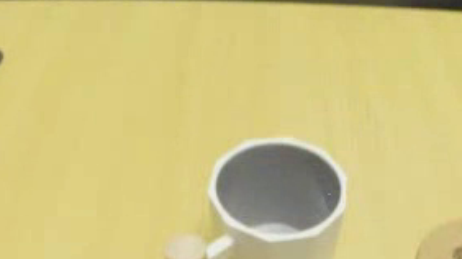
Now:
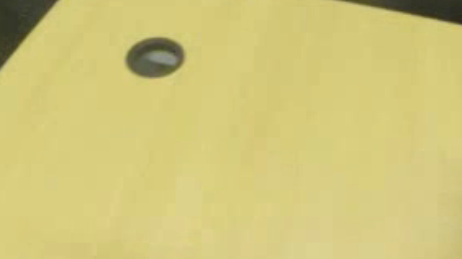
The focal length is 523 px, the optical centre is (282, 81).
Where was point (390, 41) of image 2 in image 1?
[174, 25]
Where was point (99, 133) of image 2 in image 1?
out of view
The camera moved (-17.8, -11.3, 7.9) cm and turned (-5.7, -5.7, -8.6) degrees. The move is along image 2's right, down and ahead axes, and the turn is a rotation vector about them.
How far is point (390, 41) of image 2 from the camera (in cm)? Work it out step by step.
Match in image 1: (174, 25)
Lens distortion: too large to triangulate
Depth by eye ~ 58.3 cm
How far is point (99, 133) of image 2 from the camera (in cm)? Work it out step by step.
Match in image 1: out of view, so can't triangulate
Depth by eye ~ 44.2 cm
